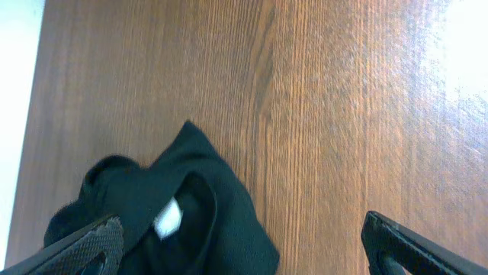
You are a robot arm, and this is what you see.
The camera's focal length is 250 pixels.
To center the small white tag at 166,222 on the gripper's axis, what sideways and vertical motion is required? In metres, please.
left: 0.059 and down: 0.068
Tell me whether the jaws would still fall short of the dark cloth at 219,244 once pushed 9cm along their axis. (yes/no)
No
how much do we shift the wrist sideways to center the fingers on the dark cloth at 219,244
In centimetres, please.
left: 1.7
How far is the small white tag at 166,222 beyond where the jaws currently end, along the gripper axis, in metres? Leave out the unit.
0.069
